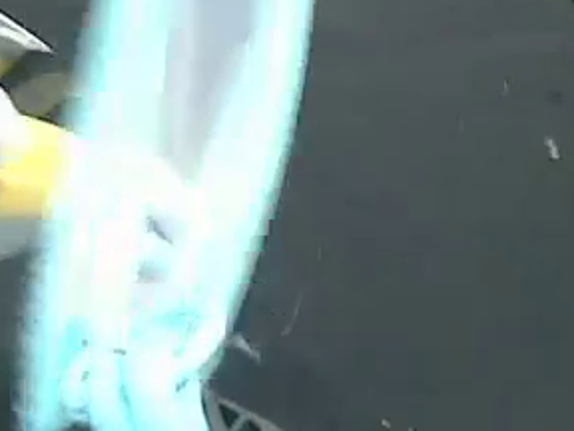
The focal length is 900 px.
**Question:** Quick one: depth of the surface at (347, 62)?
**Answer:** around 0.439 meters

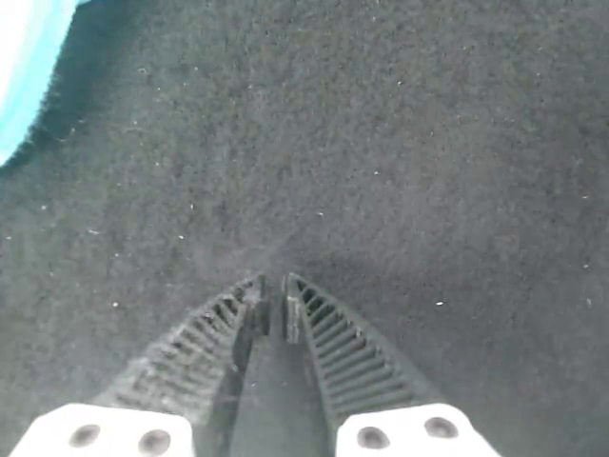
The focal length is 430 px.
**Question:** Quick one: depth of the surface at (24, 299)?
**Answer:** around 0.142 meters

